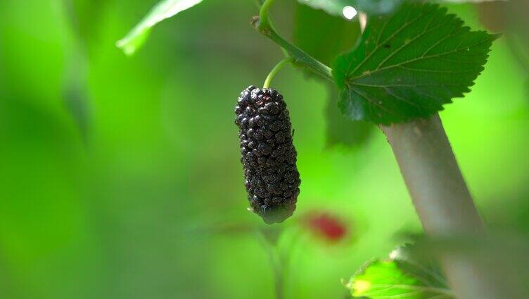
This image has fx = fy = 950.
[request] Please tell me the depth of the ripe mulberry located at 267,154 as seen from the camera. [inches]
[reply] 8.0 in.
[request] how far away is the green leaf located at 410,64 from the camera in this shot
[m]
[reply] 0.202 m.
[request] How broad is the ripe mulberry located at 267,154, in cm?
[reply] 1.2 cm.
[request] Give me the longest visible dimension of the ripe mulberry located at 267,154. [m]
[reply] 0.029 m.
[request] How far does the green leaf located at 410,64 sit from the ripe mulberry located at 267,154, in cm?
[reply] 3.6 cm.
